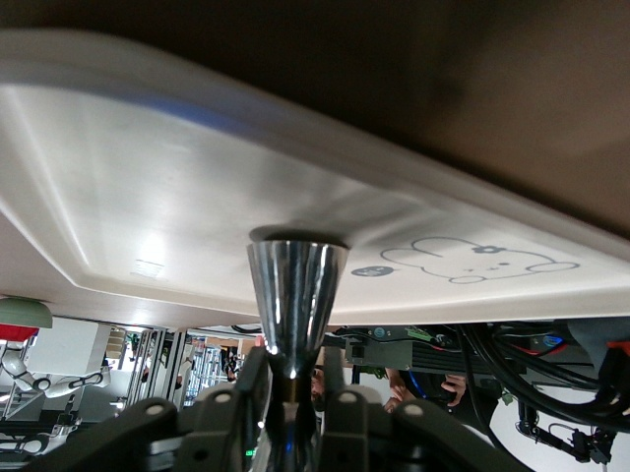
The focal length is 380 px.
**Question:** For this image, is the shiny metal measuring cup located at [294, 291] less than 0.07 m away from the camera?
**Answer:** no

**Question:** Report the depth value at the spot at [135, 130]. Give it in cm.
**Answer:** 7.8 cm

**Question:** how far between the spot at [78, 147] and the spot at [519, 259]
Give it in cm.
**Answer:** 14.4 cm

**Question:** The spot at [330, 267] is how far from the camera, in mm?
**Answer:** 142 mm

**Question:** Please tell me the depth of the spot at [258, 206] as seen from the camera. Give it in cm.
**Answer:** 11.5 cm

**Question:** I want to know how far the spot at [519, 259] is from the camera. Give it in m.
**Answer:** 0.141 m

